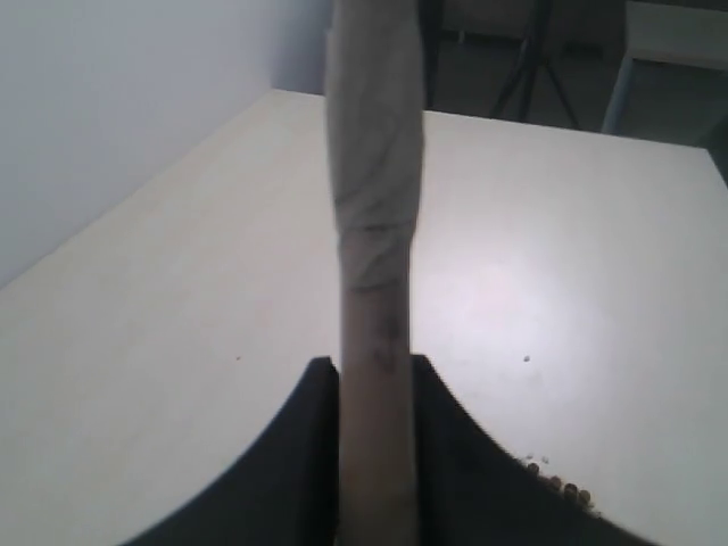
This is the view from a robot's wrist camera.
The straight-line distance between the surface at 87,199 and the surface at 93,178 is 24 mm.
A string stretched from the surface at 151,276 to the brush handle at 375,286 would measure 490 mm.
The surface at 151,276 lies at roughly 537 mm from the camera.
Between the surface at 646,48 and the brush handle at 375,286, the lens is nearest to the brush handle at 375,286.
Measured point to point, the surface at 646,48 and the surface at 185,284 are 1316 mm apart.
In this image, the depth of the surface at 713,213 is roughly 669 mm.
